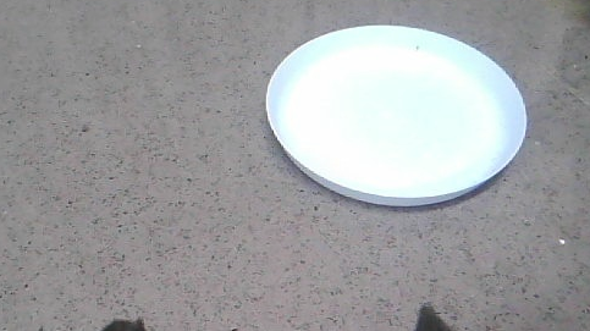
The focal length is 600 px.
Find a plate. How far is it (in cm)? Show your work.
Pixel: (396, 115)
Edge pixels: (268, 116), (525, 116)
Apparent size = 525 - 268 = 257 px
Actual size: about 18.0 cm
Depth = focal length * actual size / apparent size = 600 * 18.0 / 257 = 42.0 cm
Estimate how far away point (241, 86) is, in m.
0.47
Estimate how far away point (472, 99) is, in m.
0.45
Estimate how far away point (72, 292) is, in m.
0.35
